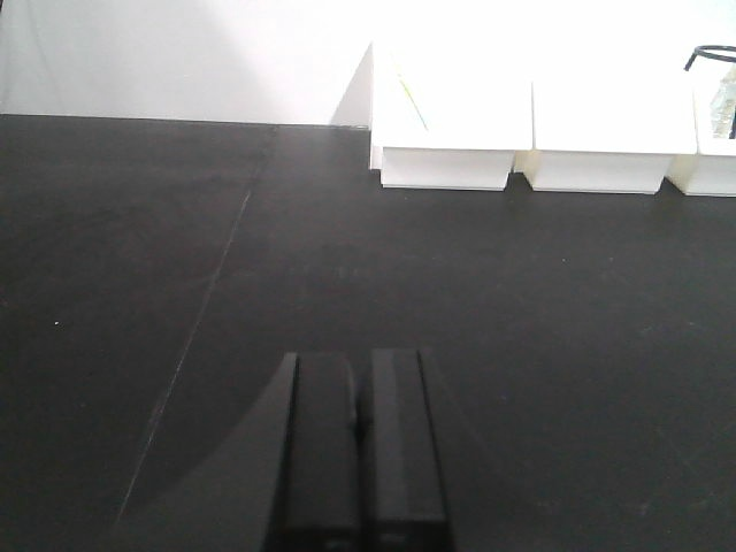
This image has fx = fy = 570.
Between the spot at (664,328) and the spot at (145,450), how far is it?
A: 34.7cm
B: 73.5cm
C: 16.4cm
A
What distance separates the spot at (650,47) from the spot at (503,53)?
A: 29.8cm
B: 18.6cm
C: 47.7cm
B
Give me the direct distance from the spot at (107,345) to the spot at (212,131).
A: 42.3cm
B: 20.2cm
A
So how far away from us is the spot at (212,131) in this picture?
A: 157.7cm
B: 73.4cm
B
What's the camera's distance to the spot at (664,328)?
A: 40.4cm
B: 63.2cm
A
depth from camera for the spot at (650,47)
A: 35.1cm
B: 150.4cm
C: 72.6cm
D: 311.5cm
C
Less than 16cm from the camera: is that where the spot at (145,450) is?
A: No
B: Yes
A
